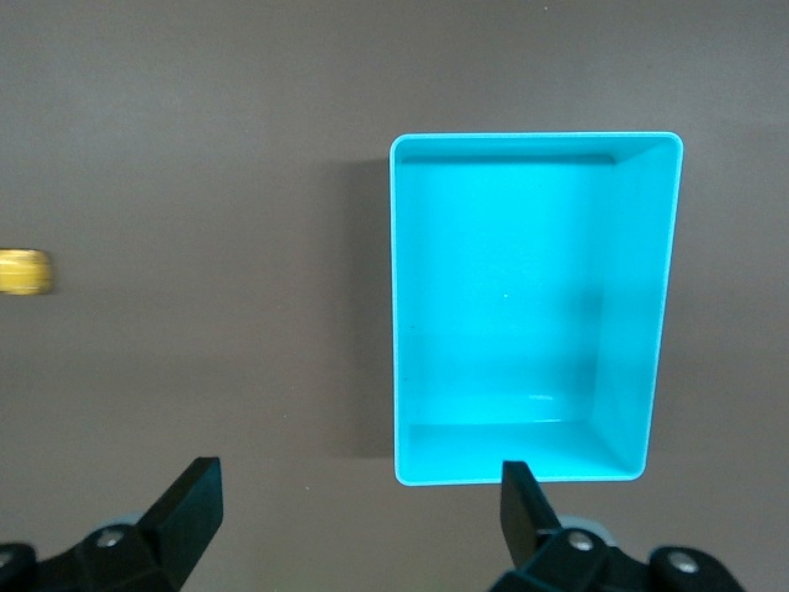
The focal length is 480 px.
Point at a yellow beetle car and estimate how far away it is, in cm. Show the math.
Position in the image: (26, 270)
Edge pixels: (27, 249), (27, 295)
Size in pixels = 295 − 249 = 46 px
True size ≈ 4.8 cm
Distance from the camera = focal length × true size / size in pixels = 480 × 4.8 / 46 = 50.1 cm
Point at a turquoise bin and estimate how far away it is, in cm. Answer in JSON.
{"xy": [535, 138], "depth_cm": 39.0}
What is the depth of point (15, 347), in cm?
51.6
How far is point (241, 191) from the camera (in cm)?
48.4
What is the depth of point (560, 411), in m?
0.539
